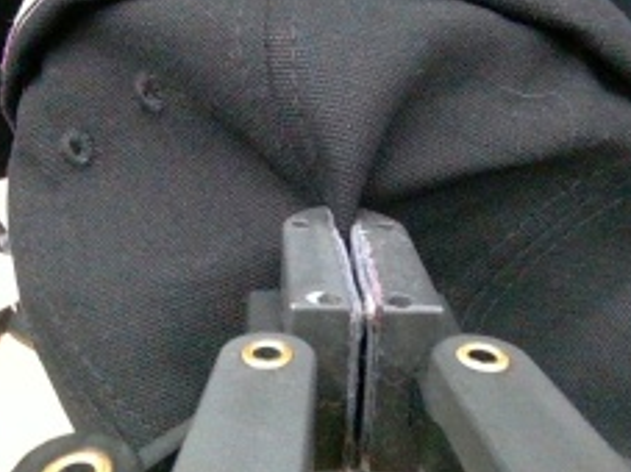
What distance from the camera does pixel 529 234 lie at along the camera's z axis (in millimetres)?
128

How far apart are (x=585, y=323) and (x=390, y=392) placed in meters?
0.076

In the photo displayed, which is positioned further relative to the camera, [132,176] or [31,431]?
[31,431]

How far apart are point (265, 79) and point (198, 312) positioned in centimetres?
4.5

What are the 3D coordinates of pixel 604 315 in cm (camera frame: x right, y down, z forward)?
(6.4, 1.7, 13.9)

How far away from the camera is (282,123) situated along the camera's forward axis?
0.355 ft

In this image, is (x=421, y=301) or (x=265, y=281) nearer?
(x=421, y=301)

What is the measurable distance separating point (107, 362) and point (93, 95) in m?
0.057

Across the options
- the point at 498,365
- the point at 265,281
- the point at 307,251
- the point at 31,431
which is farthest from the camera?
the point at 31,431

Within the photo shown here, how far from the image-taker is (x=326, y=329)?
7.9cm

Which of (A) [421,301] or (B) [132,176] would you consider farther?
(B) [132,176]

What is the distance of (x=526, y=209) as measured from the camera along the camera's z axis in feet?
0.412

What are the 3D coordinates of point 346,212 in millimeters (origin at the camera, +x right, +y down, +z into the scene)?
(5, -4, 108)

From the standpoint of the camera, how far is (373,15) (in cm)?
11.1

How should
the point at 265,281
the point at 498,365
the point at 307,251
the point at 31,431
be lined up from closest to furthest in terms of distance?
the point at 498,365, the point at 307,251, the point at 265,281, the point at 31,431

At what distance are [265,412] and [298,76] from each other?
0.061 metres

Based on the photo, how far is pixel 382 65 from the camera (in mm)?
105

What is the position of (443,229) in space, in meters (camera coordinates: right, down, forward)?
(0.026, -0.002, 0.125)

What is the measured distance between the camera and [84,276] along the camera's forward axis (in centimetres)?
12.2

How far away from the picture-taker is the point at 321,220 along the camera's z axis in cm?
10.6

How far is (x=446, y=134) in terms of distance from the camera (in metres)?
0.116

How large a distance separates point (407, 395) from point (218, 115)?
65 millimetres

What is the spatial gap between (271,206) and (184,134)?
2.4 centimetres
